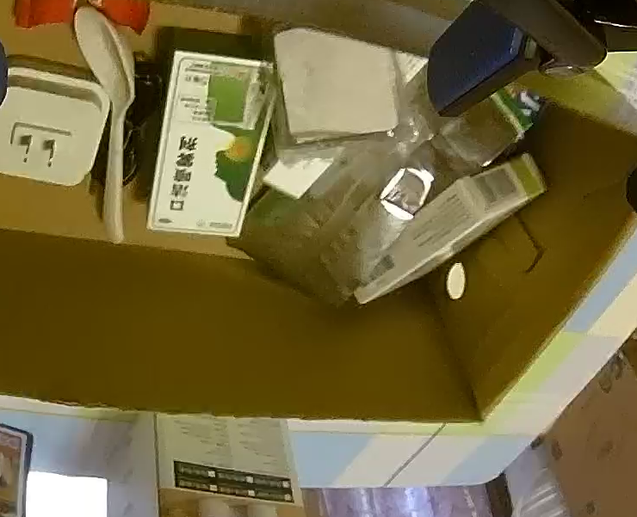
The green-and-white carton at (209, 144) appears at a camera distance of 13.2 inches.
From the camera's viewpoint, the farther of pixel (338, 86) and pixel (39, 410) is pixel (39, 410).
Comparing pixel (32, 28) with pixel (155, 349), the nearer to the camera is pixel (32, 28).
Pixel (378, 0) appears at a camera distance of 10.4 inches.
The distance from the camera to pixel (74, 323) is 13.3 inches.
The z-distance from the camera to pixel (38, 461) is 22.0 inches.
